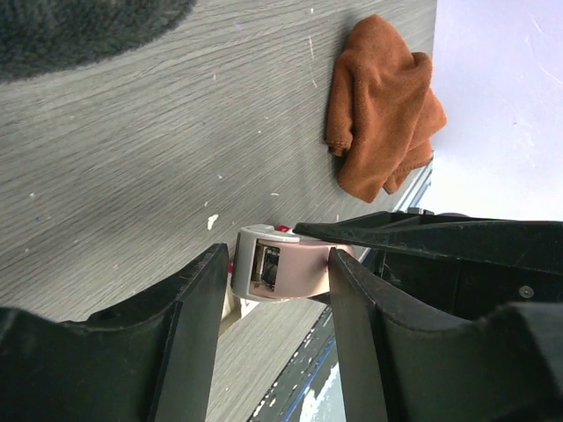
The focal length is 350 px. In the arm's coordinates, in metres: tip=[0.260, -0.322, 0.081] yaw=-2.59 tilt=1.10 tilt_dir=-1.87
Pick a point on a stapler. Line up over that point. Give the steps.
Stapler: at (278, 265)
Spot straight below the gripper: (174, 224)
Error right in the picture ≈ -0.011 m (measured parallel to the ground, though from here the point appears right of the landing spot)
Error up in the picture ≈ -0.001 m
Picture right, in the arm's axes = (cos(yaw), sin(yaw)) = (cos(-2.59), sin(-2.59)) = (-0.852, -0.524)
Picture up, in the arm's axes = (-sin(yaw), cos(yaw)) = (0.524, -0.852)
Move = error right × picture right + error up × picture up = -0.011 × (-0.852, -0.524) + (-0.001) × (0.524, -0.852) = (0.009, 0.007) m
Goal = tip + move = (0.260, -0.322) + (0.009, 0.007) = (0.269, -0.315) m
Distance to move = √(0.009² + 0.007²) = 0.011 m
Lined up before moving (within 0.02 m)? 0.011 < 0.02, so yes
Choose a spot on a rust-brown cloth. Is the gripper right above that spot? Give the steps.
Rust-brown cloth: at (385, 113)
Spot straight below the gripper: (174, 224)
Error right in the picture ≈ 0.202 m
Error up in the picture ≈ 0.063 m
Picture right, in the arm's axes = (cos(yaw), sin(yaw)) = (cos(-2.59), sin(-2.59)) = (-0.852, -0.524)
Picture up, in the arm's axes = (-sin(yaw), cos(yaw)) = (0.524, -0.852)
Move = error right × picture right + error up × picture up = 0.202 × (-0.852, -0.524) + 0.063 × (0.524, -0.852) = (-0.139, -0.160) m
Goal = tip + move = (0.260, -0.322) + (-0.139, -0.160) = (0.121, -0.482) m
Distance to move = √((-0.139)² + (-0.160)²) = 0.212 m
Lined up (within 0.02 m)? 0.212 ≥ 0.02, so no
